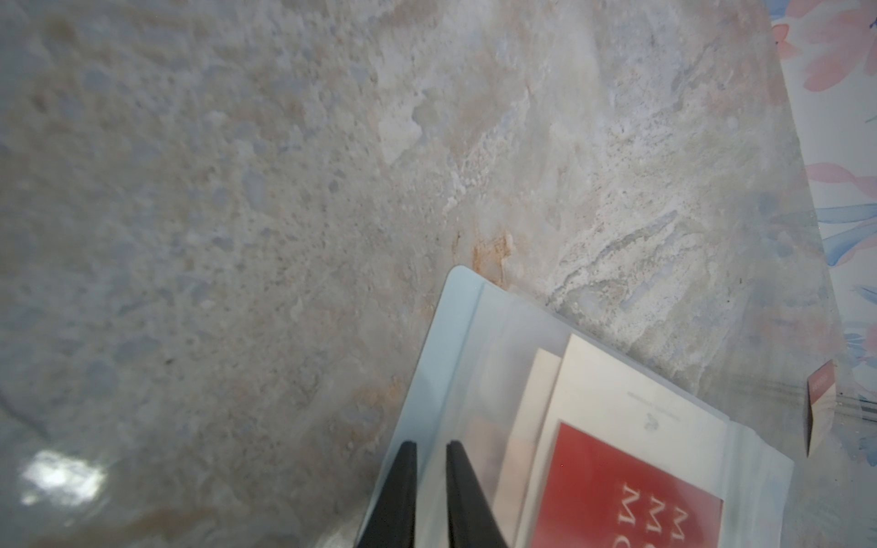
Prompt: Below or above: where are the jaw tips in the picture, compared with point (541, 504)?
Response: above

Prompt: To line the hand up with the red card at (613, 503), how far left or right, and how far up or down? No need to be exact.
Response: right 8 centimeters, down 5 centimeters

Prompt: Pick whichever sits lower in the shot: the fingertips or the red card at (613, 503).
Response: the red card at (613, 503)

